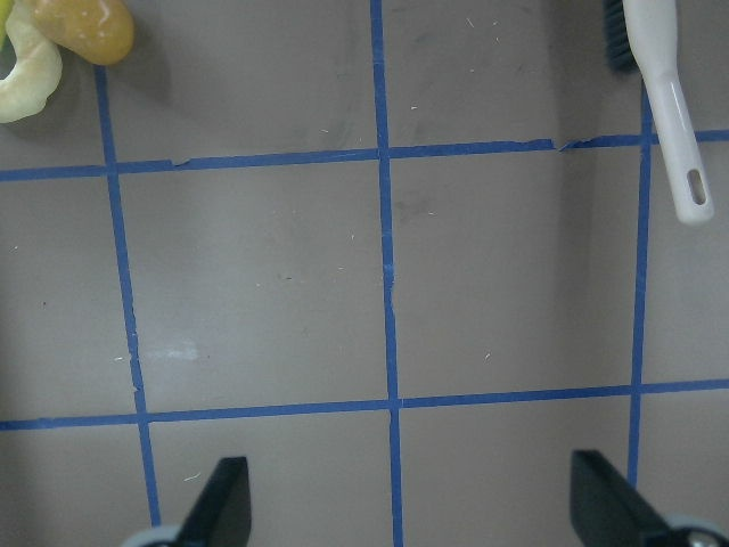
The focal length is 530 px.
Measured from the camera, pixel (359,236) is 48.4 cm away.
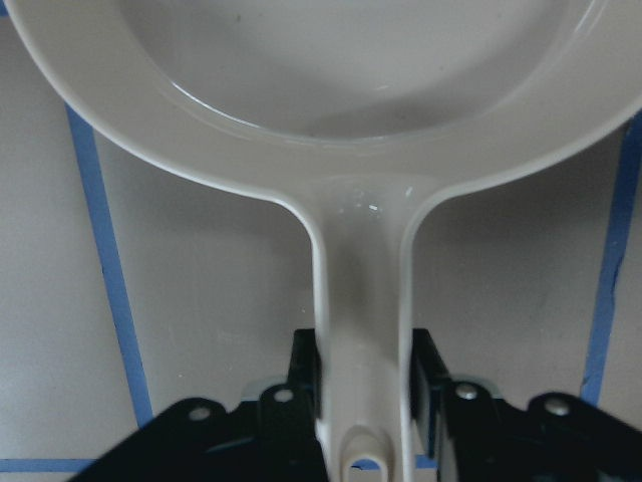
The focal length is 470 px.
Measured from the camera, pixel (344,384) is 15.6 cm away.
